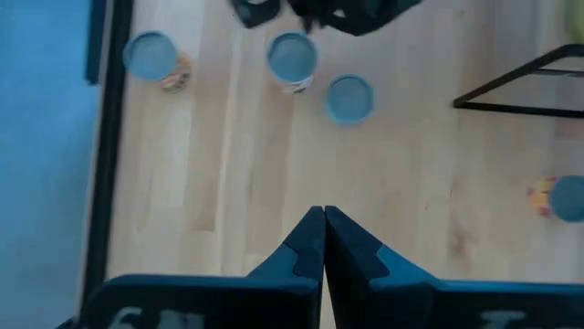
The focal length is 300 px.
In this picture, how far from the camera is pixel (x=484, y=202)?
41.9 cm.

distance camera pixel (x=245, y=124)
42.2 cm.

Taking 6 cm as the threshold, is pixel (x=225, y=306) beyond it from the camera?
No.

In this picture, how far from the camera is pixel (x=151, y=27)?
42.5 cm.

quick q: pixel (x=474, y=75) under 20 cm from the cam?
No.

